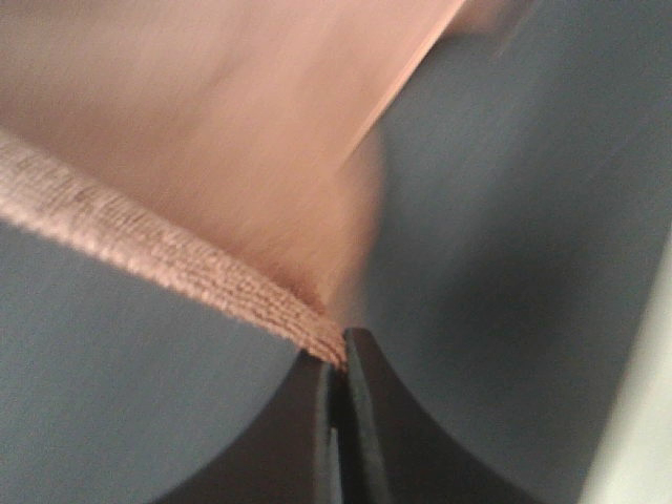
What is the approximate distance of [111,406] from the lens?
232mm

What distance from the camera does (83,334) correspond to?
0.766 feet

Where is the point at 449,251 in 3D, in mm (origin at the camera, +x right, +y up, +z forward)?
(54, -8, 247)

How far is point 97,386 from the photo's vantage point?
0.232 metres

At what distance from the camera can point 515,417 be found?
0.244m

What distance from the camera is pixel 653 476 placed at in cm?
24.4

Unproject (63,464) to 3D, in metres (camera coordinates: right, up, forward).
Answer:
(-0.118, -0.100, 0.229)

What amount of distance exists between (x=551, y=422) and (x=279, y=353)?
129 mm

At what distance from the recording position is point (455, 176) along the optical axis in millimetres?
250

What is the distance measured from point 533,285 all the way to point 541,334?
2.3cm

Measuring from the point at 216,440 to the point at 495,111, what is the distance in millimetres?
199

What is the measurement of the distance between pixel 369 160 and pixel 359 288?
0.060 metres

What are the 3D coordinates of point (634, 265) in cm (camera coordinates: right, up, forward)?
(14.2, -1.5, 25.3)

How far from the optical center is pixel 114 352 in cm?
23.4

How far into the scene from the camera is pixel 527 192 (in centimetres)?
25.2

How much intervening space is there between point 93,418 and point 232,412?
2.34 inches

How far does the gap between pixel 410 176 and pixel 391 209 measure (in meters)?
0.018

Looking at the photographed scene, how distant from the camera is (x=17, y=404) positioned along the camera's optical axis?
230mm
